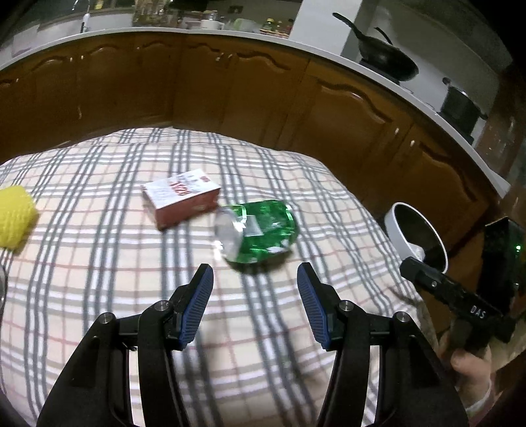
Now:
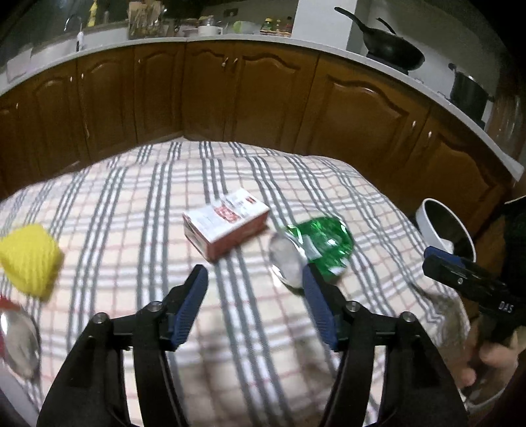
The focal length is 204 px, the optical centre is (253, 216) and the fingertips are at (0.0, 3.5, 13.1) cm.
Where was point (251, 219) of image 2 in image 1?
[199, 194]
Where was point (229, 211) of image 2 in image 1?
[183, 186]
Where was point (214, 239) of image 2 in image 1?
[162, 208]
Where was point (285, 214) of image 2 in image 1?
[239, 197]
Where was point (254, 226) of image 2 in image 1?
[203, 202]
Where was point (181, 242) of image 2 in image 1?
[138, 211]
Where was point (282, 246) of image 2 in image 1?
[224, 221]
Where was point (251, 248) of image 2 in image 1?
[199, 222]
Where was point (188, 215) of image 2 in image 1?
[145, 187]
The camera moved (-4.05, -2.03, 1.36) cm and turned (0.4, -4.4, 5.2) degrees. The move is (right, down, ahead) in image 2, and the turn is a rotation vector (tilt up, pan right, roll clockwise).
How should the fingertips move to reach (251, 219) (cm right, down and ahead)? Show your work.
Match in image 1: (199, 194)
Lens distortion: small
Without the rotation = (199, 194) rotated by (-0.4, 4.4, -5.2) degrees = (214, 200)
Parallax in x = 214 − 251 = -37 px
Pixels from centre = 214 − 253 = -39 px
Depth = (focal length × move right − pixels from centre × move ahead) / parallax = (204 × (-4.05) − (-39) × 1.36) / (-37) = (-826.2 − (-53.04)) / (-37) = -773.16 / (-37) = 20.9 cm
Right of the camera = (x − centre x) × depth / focal length = (251 − 253) × 20.9 / 204 = -0.2 cm
Down from the camera = (y − centre y) × depth / focal length = (219 − 216) × 20.9 / 204 = 0.3 cm
From the fingertips = (right, down, depth) − fingertips = (-0.2, 0.3, 20.9) − (0.0, 3.5, 13.1) = (-0.2, -3.2, 7.8) cm
Would the fingertips close on that exact spot? no
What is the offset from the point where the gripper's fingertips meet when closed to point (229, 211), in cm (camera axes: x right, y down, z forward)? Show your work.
Match in image 1: (183, 186)
Lens distortion: too large to triangulate
Depth ≈ 21.1 cm
Right of the camera = (x − centre x) × depth / focal length = (229 − 253) × 21.1 / 204 = -2.5 cm
Down from the camera = (y − centre y) × depth / focal length = (211 − 216) × 21.1 / 204 = -0.5 cm
From the fingertips = (right, down, depth) − fingertips = (-2.5, -0.5, 21.1) − (0.0, 3.5, 13.1) = (-2.5, -4.0, 8.0) cm
Would the fingertips close on that exact spot? no
